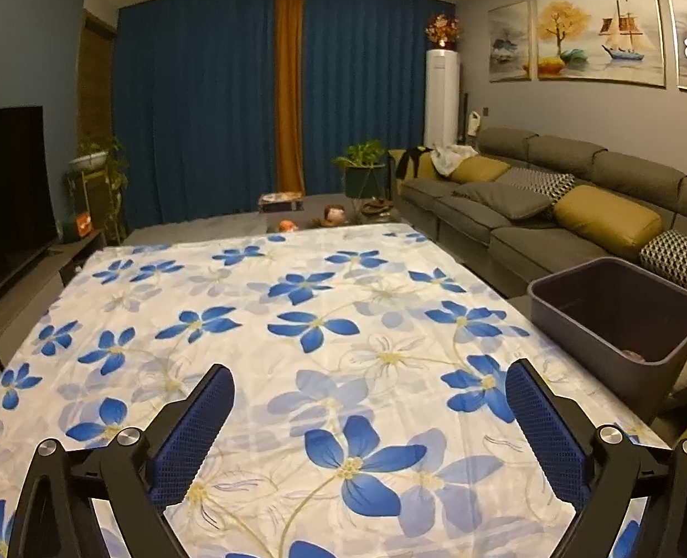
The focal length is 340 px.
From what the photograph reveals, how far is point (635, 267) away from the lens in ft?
1.27

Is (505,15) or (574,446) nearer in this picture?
(574,446)

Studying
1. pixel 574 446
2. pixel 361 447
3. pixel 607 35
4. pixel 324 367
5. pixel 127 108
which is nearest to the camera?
pixel 574 446

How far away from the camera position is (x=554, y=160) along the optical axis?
1899 millimetres

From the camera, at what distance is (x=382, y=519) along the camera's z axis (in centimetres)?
19.8

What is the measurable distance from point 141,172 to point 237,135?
1.07 meters

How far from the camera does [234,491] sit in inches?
8.56

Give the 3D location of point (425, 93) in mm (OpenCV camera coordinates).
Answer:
(860, -2026, 3193)

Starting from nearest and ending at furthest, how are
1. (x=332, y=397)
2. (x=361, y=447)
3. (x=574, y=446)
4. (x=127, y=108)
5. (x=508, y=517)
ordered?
(x=574, y=446) < (x=508, y=517) < (x=361, y=447) < (x=332, y=397) < (x=127, y=108)

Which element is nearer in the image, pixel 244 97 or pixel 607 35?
pixel 607 35

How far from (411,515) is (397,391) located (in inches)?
5.35

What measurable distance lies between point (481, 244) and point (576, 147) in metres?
1.05

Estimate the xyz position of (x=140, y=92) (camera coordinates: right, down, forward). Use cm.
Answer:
(-205.0, -180.8, 249.9)

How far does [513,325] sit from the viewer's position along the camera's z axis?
1.336ft

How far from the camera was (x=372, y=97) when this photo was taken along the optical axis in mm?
3119

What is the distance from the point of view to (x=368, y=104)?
314.8 centimetres

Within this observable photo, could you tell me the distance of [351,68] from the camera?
293.3cm

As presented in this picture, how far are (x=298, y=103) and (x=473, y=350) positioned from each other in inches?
127.19

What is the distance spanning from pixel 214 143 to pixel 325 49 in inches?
56.71

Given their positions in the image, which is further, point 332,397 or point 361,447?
point 332,397

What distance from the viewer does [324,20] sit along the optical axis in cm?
263.9

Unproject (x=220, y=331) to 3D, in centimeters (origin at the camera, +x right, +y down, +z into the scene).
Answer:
(-16.1, 6.9, 41.6)

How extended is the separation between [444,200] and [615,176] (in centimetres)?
114.4
